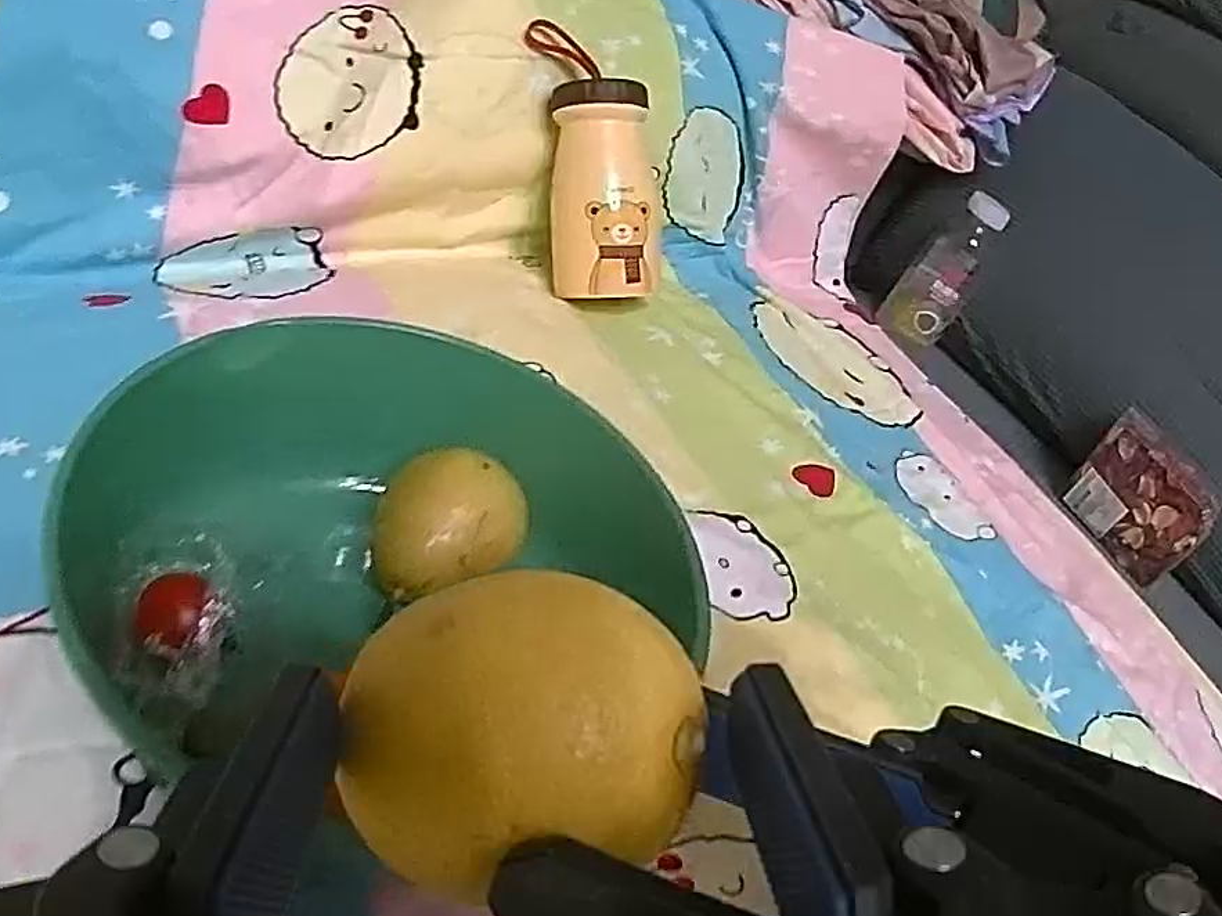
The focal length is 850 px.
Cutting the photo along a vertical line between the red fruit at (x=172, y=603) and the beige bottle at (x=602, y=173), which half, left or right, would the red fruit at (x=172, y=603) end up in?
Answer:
left
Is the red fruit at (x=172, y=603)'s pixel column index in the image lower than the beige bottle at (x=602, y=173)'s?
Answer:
yes
